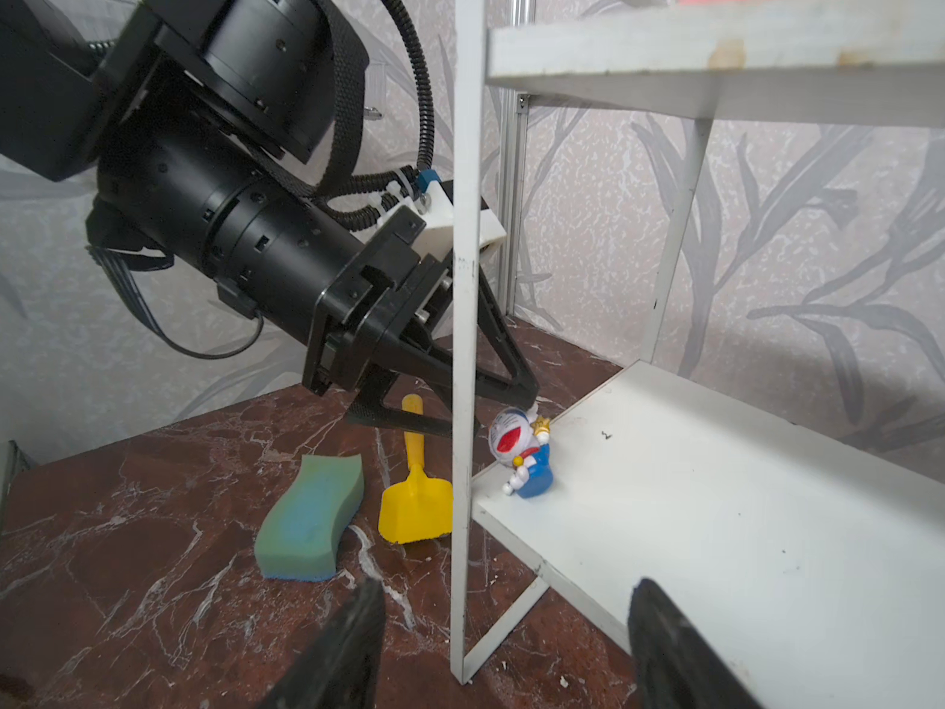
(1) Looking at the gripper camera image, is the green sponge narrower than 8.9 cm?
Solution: yes
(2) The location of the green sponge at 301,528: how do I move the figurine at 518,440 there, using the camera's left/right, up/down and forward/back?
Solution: left by 17 cm; down by 9 cm; forward by 13 cm
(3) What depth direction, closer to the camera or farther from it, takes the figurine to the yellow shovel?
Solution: farther
